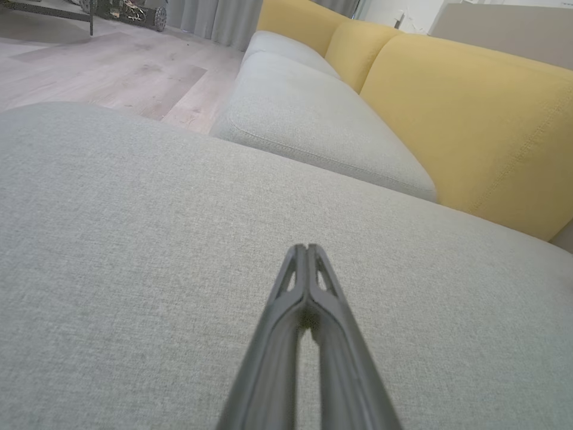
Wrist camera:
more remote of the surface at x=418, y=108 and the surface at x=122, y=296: The surface at x=418, y=108
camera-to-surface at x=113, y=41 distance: 201 cm
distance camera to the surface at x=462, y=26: 135 cm
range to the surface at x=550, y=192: 62 cm
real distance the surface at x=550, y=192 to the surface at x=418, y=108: 49 cm
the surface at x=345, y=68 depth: 184 cm
